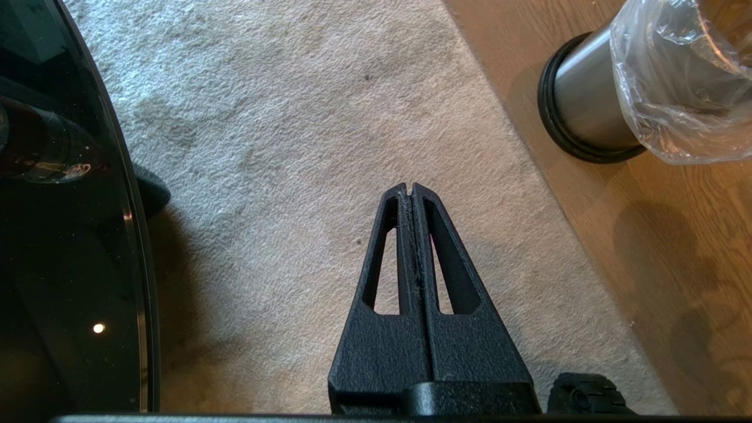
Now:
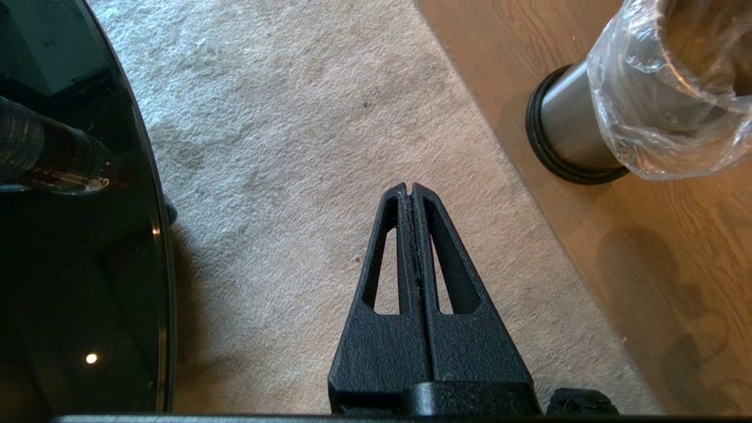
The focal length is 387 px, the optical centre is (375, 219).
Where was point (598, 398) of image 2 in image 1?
[604, 384]
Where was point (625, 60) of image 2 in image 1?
[655, 29]
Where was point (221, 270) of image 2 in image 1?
[218, 253]
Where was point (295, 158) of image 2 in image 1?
[292, 135]
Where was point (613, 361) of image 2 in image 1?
[619, 344]
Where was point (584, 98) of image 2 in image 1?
[604, 70]
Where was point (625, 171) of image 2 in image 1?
[642, 150]
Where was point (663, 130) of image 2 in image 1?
[691, 108]
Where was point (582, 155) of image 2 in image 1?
[597, 132]
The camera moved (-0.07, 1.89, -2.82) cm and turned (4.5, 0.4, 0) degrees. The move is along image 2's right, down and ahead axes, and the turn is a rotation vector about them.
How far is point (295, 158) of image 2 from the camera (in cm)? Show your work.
Same point in image 1: (292, 135)
Lens distortion: small
Without the rotation = (292, 135) rotated by (-4.5, -0.4, 0) degrees = (290, 166)
Shift in y = 166 - 158 = 8 px, too small to triangulate
Estimated depth ≈ 69.7 cm
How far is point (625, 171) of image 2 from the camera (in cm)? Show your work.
Same point in image 1: (642, 150)
Lens distortion: small
Without the rotation = (642, 150) rotated by (-4.5, -0.4, 0) degrees = (635, 181)
Shift in x = 635 - 625 = 10 px
Pixels from centre = 635 - 375 = 260 px
Depth = (focal length · move right - pixels from centre · move ahead) / shift = (387 · (-0.07) - 260 · (-2.82)) / 10 = (-27.09 - (-733.2)) / 10 = 706.11 / 10 = 70.6 cm
